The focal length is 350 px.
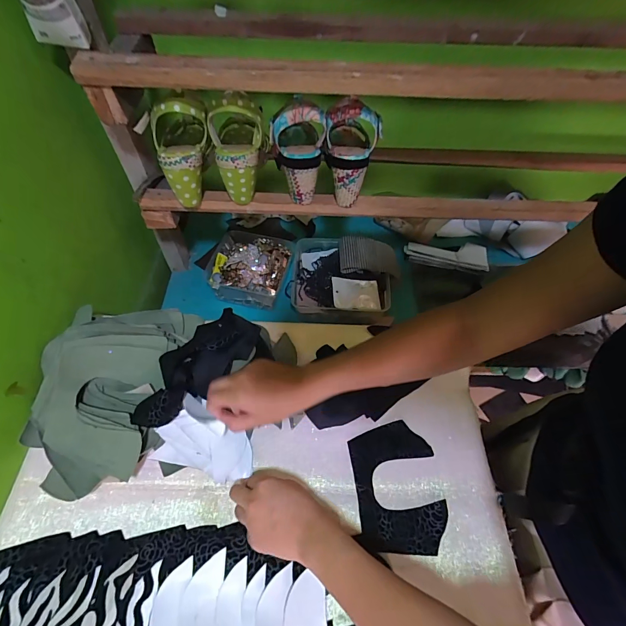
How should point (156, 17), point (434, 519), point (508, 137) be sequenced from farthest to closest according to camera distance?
point (508, 137), point (156, 17), point (434, 519)

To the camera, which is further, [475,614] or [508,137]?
[508,137]

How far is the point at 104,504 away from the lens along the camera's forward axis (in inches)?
16.87

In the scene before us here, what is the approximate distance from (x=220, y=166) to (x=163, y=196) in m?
0.13

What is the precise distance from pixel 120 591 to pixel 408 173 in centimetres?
94.1

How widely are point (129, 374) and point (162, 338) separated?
6.2 cm

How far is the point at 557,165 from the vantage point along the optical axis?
70.4cm

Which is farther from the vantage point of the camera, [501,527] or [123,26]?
[123,26]

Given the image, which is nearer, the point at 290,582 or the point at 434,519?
the point at 290,582

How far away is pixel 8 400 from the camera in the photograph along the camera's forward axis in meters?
0.43

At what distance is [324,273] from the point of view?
28.42 inches

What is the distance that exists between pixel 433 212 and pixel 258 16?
0.39 meters

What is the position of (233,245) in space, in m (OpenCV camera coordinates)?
(-0.177, -0.151, 0.781)

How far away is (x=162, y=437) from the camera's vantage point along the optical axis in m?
0.45

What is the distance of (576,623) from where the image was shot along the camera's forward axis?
369mm

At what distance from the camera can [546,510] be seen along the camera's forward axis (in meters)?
0.36

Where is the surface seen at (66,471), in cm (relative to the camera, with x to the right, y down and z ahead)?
(-29.6, 19.0, 42.0)

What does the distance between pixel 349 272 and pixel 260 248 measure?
202mm

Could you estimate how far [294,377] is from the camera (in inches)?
15.55

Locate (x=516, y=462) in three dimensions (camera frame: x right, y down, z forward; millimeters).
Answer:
(289, 213, 497)

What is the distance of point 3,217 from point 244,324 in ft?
1.03

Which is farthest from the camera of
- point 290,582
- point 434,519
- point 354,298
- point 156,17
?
point 354,298

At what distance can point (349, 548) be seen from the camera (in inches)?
12.67
